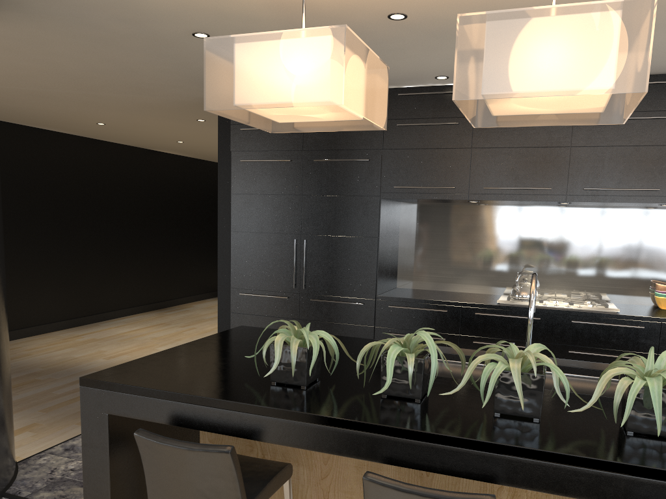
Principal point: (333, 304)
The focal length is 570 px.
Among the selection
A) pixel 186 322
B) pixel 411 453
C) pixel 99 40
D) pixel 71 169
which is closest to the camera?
pixel 411 453

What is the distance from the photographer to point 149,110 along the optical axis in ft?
19.7

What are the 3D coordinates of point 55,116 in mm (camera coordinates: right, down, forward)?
(-3185, -2159, 6592)

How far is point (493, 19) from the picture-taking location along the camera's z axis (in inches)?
67.7

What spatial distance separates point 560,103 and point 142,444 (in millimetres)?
1792

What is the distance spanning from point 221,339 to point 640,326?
3121mm

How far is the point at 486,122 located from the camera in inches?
89.4

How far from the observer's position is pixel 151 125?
699 cm

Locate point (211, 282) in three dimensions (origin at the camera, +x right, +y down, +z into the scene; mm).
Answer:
(-2480, -451, 11676)

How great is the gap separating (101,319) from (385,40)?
6874 mm

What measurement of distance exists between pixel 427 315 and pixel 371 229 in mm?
858

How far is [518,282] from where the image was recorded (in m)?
4.64

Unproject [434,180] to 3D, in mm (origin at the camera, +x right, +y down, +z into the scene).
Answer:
(815, -995, 4596)

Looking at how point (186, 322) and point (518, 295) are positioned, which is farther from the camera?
point (186, 322)

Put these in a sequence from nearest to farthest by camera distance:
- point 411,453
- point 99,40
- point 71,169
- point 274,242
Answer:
point 411,453
point 99,40
point 274,242
point 71,169

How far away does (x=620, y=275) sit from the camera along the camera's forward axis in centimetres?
483

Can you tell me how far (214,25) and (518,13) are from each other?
2123mm

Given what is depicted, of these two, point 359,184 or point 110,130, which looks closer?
point 359,184

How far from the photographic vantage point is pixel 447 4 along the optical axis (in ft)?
9.36

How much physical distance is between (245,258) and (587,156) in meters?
2.96

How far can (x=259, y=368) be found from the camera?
90.0 inches

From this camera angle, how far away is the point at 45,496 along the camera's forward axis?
2.92m

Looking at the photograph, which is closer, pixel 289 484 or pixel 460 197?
pixel 289 484
